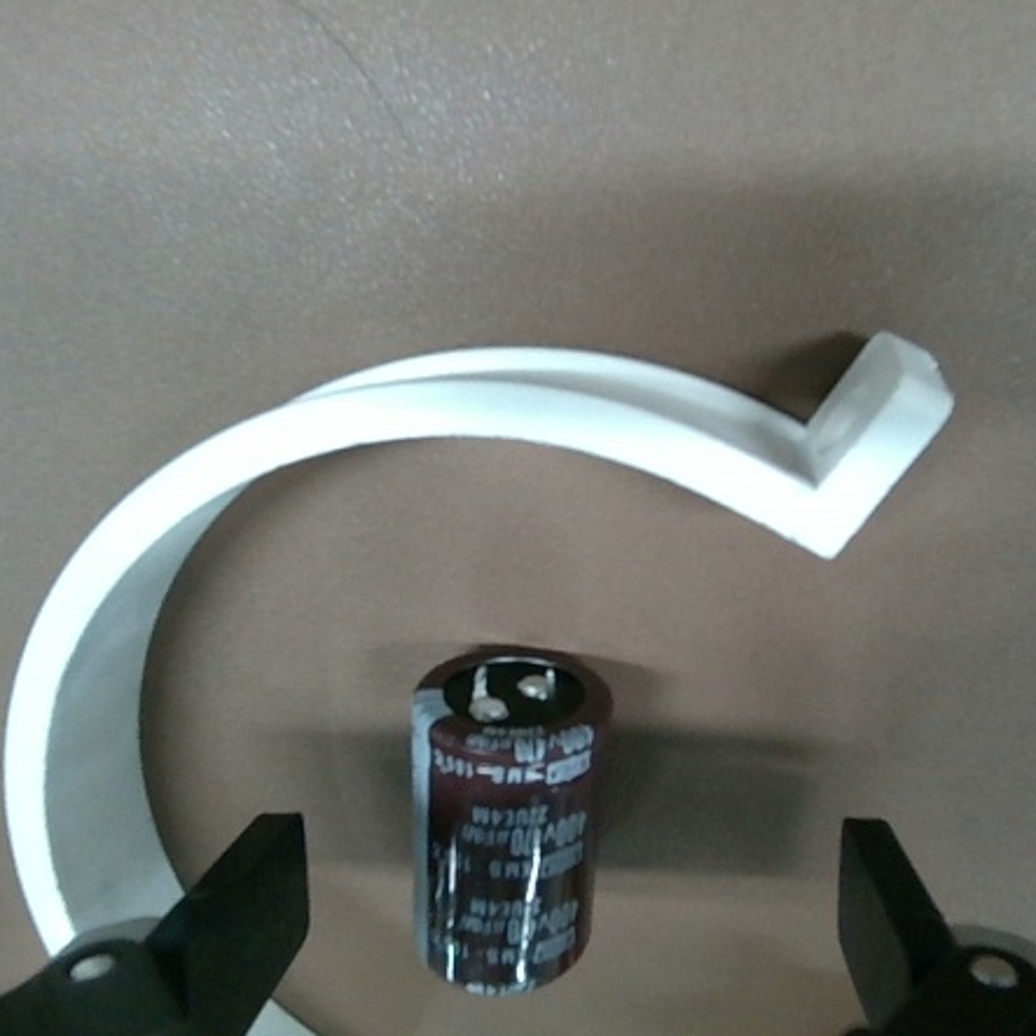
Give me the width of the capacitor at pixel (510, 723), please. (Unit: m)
0.027 m
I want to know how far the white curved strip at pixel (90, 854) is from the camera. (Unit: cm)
15.2 cm
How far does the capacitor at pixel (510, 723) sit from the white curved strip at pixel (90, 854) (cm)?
8.2 cm
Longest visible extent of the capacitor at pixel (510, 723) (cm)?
5.2 cm
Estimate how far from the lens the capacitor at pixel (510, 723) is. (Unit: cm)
13.1 cm
